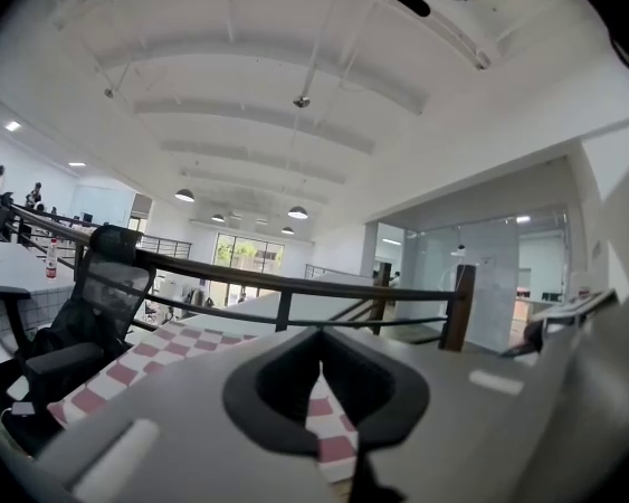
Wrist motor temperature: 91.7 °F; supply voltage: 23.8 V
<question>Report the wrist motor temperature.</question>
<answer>The wrist motor temperature is 91.7 °F.</answer>
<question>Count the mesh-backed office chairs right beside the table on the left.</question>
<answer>One</answer>
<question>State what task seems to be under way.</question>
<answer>Unclear; the gripper isn't holding anything obvious</answer>
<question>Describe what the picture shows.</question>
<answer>A wide-angle view past a black gripper shows a pale table with a checked cloth, a black office chair, a railing, and a bright white room with hanging lamps and glass partitions.</answer>
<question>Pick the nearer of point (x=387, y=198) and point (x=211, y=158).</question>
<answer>point (x=387, y=198)</answer>
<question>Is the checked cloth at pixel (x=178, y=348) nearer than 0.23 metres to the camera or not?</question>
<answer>no</answer>
